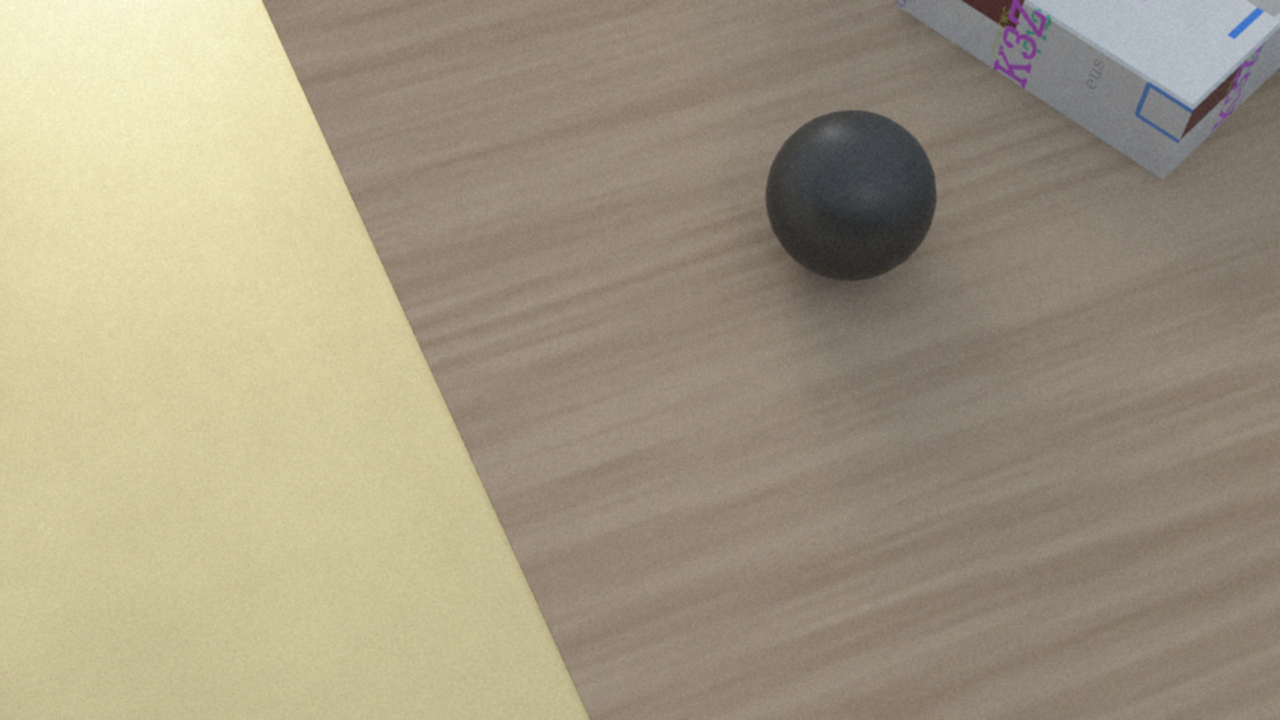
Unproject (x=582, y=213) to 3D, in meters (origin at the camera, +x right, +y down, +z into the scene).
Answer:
(-0.014, -0.036, 0.471)

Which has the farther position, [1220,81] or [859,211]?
[1220,81]

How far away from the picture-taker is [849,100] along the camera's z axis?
498 millimetres

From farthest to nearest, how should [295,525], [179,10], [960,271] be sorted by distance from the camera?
[179,10] → [960,271] → [295,525]

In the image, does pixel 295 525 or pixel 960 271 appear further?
pixel 960 271

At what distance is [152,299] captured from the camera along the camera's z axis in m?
0.449

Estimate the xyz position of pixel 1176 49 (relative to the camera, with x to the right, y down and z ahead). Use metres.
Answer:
(0.132, -0.077, 0.477)

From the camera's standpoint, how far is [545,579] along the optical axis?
16.20 inches

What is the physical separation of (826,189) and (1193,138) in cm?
11.1

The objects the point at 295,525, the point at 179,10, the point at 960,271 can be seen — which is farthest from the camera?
the point at 179,10

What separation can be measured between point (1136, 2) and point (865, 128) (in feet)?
0.312

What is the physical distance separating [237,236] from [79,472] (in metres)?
0.072

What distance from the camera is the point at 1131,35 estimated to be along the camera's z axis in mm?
479

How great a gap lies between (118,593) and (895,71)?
23.7cm

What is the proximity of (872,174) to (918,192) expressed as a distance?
0.013 m

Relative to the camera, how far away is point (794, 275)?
1.520ft

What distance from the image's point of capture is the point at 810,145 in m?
0.439

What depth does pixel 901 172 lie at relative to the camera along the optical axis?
43.6 cm

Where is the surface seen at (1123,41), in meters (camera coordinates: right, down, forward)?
(0.119, -0.079, 0.478)

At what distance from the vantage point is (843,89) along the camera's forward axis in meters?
0.500

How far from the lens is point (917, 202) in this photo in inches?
17.26

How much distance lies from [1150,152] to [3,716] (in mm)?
300

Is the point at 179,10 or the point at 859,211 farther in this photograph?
the point at 179,10
